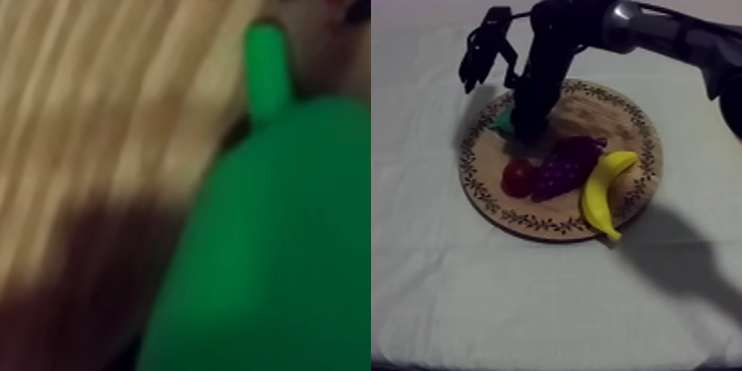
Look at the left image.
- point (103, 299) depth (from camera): 14.8 centimetres
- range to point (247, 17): 13.6 centimetres
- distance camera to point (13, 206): 14.8 centimetres
